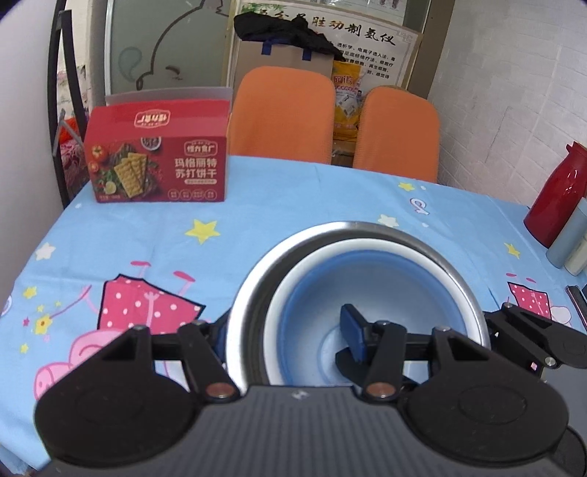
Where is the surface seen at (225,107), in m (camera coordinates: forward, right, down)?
(0.342, -0.109, -0.193)

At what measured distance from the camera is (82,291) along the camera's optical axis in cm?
24.0

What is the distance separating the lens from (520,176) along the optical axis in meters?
0.71

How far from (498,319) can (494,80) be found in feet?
3.75

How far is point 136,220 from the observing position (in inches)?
13.66

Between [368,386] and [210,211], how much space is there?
14.75 inches

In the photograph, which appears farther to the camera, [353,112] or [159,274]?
[353,112]

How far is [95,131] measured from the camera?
0.29 m

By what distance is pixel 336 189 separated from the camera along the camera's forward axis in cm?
49.6

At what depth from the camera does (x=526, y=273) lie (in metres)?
0.42

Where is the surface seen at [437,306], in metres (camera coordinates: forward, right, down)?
(0.147, 0.080, 0.037)

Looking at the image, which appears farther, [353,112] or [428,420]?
[353,112]

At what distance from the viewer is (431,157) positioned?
1.00m

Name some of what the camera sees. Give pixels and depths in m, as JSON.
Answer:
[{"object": "nested bowls", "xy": [361, 278], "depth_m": 0.156}, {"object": "table", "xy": [146, 239], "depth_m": 0.324}]

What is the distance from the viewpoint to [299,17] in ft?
3.13

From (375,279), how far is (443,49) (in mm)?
1549

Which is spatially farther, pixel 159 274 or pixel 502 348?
pixel 159 274

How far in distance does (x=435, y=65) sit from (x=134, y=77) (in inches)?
65.36
